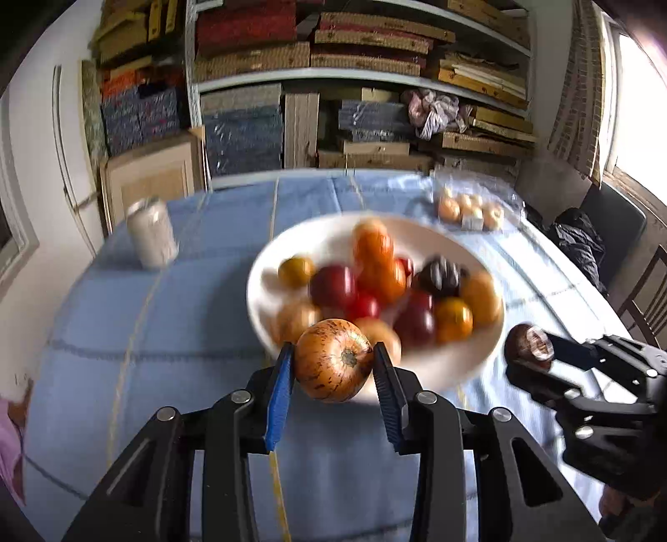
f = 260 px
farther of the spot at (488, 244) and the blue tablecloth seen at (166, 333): The spot at (488, 244)
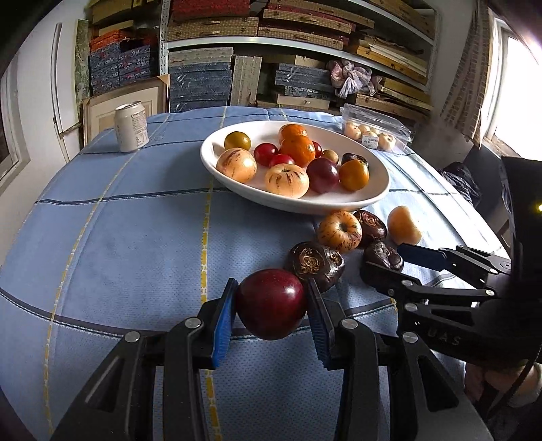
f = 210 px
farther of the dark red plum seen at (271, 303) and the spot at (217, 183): The spot at (217, 183)
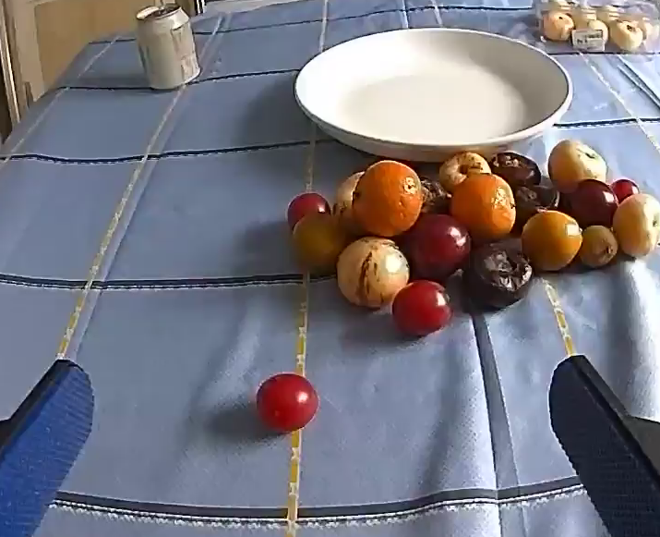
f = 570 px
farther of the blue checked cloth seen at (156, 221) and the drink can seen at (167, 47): The drink can
